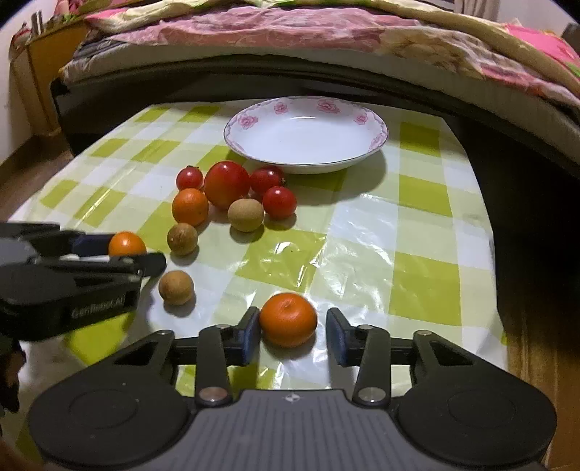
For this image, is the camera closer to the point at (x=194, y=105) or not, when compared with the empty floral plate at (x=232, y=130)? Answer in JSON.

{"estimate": false}

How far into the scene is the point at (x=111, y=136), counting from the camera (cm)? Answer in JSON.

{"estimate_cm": 35.9}

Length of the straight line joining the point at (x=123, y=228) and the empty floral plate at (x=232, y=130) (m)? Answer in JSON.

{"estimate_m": 0.157}

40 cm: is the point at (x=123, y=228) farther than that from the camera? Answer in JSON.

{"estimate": false}

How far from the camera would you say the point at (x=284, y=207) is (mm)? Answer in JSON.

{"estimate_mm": 212}

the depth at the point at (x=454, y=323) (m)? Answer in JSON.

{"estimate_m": 0.157}

